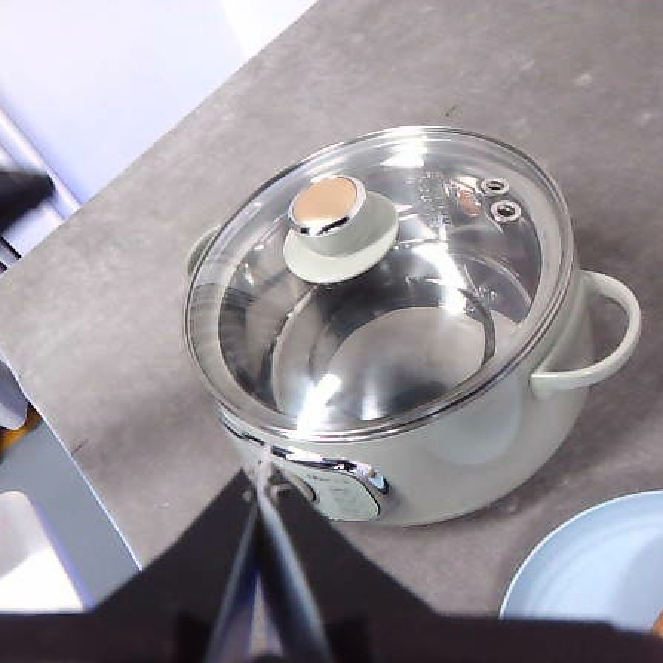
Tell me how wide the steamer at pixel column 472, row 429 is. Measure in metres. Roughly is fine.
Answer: 0.23 metres.
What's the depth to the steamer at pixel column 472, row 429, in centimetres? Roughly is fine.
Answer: 35 centimetres.
